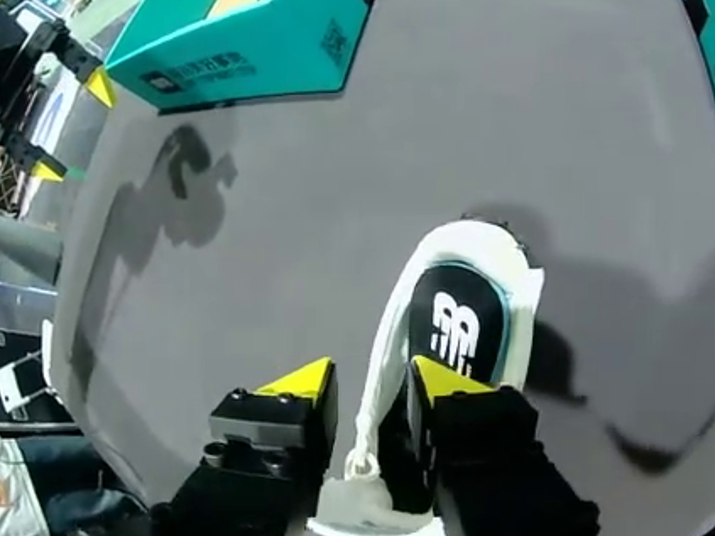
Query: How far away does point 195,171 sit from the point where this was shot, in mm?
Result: 427 millimetres
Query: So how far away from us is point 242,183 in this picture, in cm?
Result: 38.5 centimetres
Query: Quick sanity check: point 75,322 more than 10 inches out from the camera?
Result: Yes
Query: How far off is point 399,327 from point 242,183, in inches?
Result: 10.5 inches
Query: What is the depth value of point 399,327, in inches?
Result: 8.3 inches
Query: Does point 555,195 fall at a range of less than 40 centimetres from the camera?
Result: Yes
